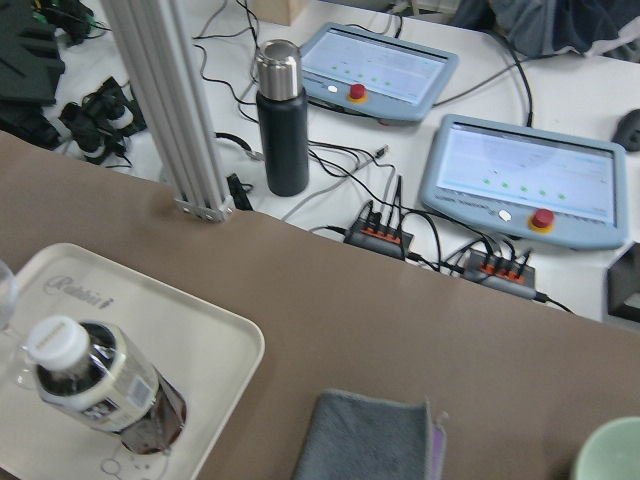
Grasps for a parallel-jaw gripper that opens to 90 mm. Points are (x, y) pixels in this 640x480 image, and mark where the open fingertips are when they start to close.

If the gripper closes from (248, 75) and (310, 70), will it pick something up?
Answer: Yes

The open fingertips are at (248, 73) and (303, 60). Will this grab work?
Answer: Yes

